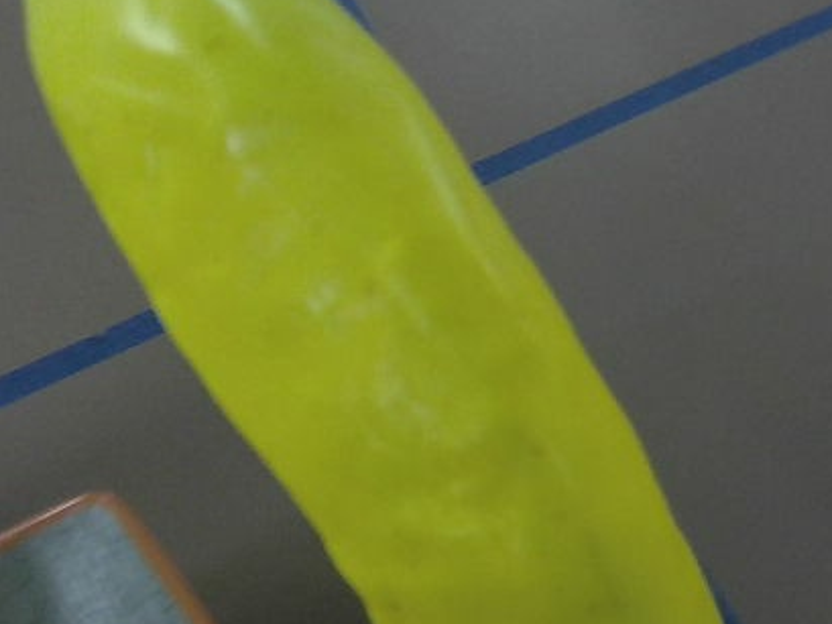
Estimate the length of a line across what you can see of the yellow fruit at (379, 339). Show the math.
Real span ≈ 5.5 cm
Edge pixels: (241, 430), (520, 247)
Span in the image = √((520 - 241)² + (430 - 247)²) = 334 px
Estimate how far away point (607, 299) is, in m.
0.356
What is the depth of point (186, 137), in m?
0.134
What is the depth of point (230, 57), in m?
0.129
